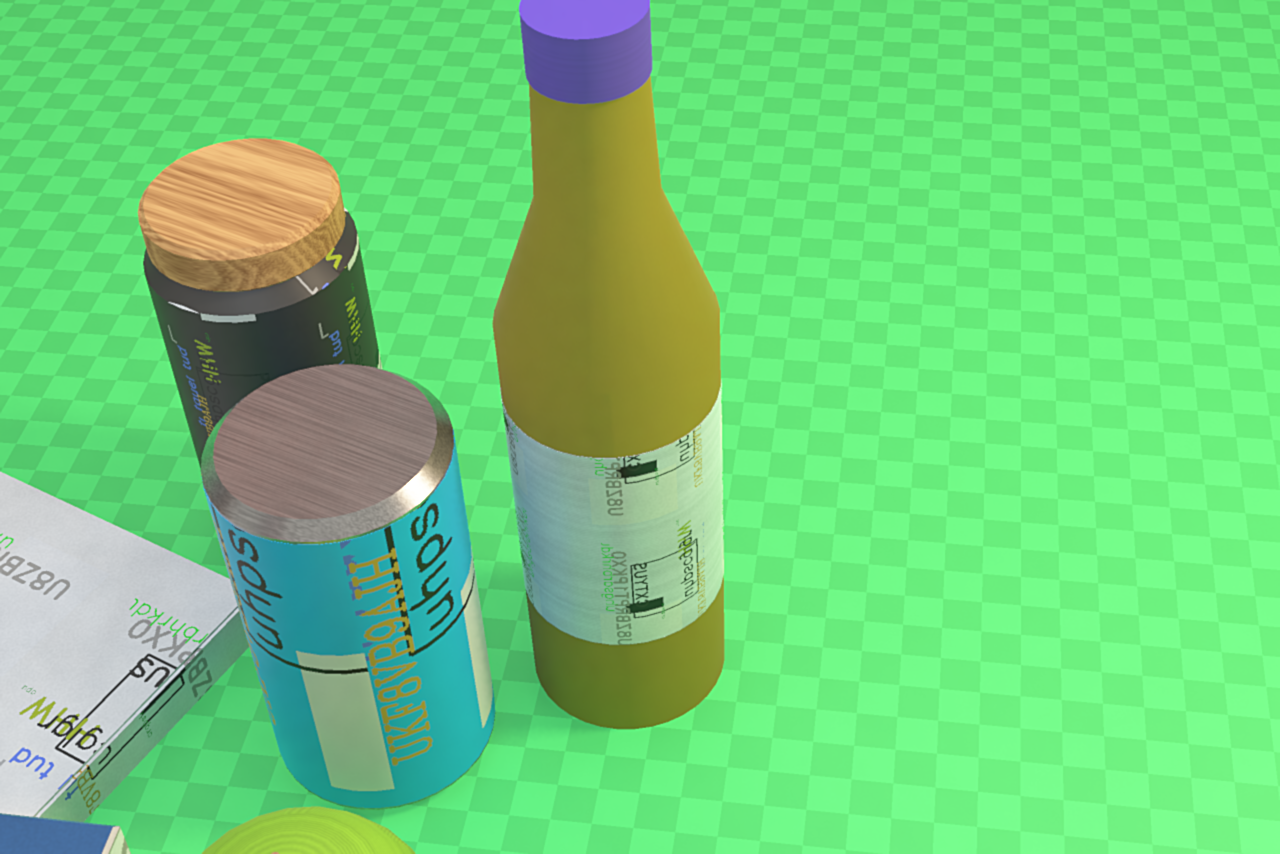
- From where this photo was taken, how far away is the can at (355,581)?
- The depth is 47.1 centimeters.
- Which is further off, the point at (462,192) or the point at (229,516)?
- That's the point at (462,192).
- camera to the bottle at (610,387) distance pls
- I'd estimate 46.4 centimeters.
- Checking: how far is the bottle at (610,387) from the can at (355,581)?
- About 8.2 centimeters, straight-line.
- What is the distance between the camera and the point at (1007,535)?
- Estimated at 61.1 centimeters.
